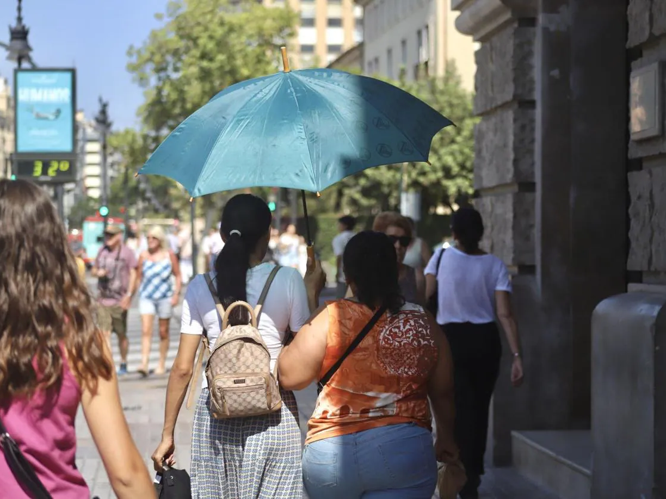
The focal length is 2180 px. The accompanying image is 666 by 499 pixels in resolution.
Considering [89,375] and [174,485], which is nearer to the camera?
[89,375]

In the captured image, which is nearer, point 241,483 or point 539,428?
point 241,483

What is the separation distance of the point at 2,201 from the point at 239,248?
3061 millimetres

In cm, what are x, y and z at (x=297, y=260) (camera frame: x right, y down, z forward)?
(-93, 30, 5708)

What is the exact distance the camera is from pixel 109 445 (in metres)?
4.90

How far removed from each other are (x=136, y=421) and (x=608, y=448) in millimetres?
8848

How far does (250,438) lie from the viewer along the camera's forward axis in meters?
7.76

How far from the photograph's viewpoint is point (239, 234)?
7975 mm

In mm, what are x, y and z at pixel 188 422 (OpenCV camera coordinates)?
(-1239, 1486, 18690)

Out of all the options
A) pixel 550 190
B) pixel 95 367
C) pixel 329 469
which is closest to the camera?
pixel 95 367

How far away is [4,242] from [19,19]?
38.3m

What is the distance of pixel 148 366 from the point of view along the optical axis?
27.2m

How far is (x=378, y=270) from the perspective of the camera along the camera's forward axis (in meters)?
7.45

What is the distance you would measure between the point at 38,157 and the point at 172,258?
49.5ft

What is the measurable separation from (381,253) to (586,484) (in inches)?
190

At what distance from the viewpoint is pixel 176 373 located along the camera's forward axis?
26.7 feet

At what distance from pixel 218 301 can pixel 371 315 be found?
2.57 feet

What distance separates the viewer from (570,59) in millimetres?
14253

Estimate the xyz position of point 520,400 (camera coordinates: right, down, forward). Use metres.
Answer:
(1.25, 1.01, 14.52)

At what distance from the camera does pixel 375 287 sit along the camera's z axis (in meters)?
7.41

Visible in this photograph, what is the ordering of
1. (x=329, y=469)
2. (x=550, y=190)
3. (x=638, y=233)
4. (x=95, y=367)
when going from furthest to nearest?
(x=550, y=190)
(x=638, y=233)
(x=329, y=469)
(x=95, y=367)

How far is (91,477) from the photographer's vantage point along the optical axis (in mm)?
14435

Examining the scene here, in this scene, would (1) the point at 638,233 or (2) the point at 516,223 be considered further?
(2) the point at 516,223
